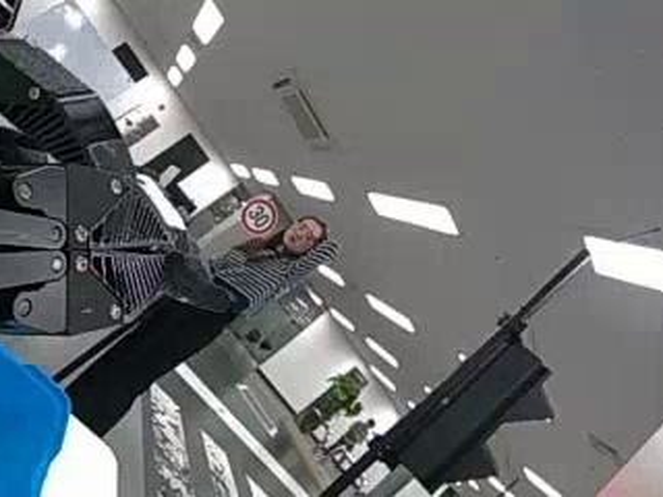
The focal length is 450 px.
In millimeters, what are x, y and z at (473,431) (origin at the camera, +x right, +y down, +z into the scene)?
(557, 725, 1799)

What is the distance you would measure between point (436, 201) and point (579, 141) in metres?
1.571

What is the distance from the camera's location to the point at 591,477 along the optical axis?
4690 mm

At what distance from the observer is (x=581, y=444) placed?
435.1cm

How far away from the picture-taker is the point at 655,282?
7.183ft

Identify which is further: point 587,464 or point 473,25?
point 587,464

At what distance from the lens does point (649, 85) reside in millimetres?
1738

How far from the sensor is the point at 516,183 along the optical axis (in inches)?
108.65

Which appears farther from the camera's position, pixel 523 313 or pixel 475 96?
pixel 475 96

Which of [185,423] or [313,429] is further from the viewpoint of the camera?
[313,429]

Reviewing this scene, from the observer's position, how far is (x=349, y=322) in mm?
6913

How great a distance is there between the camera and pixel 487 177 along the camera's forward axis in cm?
295.5

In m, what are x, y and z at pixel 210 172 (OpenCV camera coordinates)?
(-1.816, -1.129, 6.624)

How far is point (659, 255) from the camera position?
2.073 m

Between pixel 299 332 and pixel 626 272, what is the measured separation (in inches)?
198.11

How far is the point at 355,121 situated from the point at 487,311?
208.3 cm

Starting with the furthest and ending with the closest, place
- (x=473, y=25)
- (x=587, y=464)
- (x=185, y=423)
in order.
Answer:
(x=587, y=464) > (x=185, y=423) > (x=473, y=25)

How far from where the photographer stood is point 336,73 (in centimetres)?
369.2

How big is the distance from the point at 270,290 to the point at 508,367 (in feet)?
3.539

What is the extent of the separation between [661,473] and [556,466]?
399.3cm

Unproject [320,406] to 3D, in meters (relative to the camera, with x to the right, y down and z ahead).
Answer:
(-0.179, 2.329, 6.609)

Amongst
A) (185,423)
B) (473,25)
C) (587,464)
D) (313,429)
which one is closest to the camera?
(473,25)

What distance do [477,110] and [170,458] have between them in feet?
9.893
